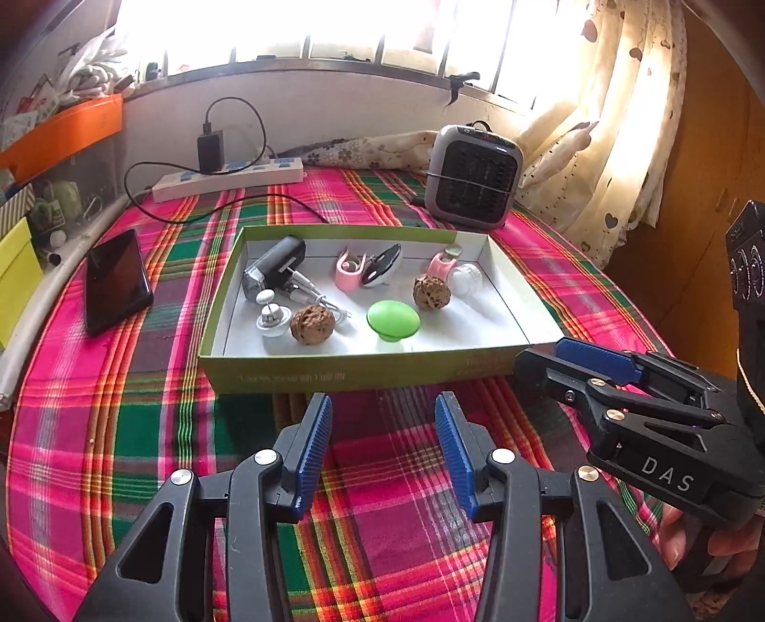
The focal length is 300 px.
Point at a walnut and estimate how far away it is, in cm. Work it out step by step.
Position in the image: (311, 325)
Edge pixels: (292, 335), (333, 315)
Apparent size = √((333 - 292)² + (335 - 315)²) = 46 px
True size ≈ 2.9 cm
Distance = focal length · true size / apparent size = 300 · 2.9 / 46 = 18.9 cm
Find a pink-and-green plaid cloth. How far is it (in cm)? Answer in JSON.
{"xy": [346, 562], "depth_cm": 10.6}
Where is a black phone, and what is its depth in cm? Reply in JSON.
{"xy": [131, 292], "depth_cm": 18.8}
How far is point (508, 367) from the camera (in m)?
0.192
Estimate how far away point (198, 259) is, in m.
0.244
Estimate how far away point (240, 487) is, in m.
0.062
